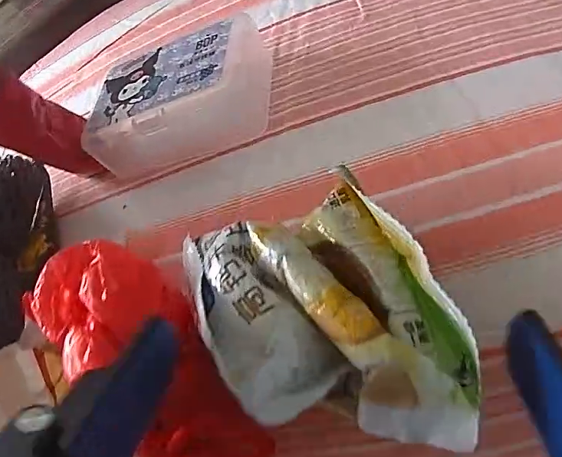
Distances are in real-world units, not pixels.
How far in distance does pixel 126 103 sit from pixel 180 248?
0.07 m

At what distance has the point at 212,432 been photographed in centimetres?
12.2

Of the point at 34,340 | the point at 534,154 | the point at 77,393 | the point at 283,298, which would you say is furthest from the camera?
the point at 34,340

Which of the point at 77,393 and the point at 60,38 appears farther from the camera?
the point at 60,38

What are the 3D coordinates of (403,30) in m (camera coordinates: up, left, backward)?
(0.093, -0.056, -0.203)

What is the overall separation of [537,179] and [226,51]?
0.14 metres

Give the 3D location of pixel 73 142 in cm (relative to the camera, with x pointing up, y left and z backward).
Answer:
(4.0, 10.2, -21.1)

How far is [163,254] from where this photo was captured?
197 mm

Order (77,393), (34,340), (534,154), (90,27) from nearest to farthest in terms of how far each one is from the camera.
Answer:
(77,393), (534,154), (34,340), (90,27)

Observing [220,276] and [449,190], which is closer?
[220,276]

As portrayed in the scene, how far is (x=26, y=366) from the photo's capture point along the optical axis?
14.9 cm

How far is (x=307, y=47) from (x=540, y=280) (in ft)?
0.52

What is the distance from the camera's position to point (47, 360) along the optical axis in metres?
0.15

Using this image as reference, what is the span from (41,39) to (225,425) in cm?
43.2

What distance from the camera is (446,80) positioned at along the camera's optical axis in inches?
6.98

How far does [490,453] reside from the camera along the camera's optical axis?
0.11 metres

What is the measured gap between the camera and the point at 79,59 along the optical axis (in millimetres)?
350

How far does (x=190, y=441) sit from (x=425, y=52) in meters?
0.18

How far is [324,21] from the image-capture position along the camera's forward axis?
0.23m

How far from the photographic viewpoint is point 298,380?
0.362 feet

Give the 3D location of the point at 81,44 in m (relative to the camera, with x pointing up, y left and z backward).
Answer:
(0.157, 0.179, -0.365)

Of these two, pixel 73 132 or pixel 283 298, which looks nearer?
pixel 283 298

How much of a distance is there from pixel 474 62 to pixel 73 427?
0.19 meters
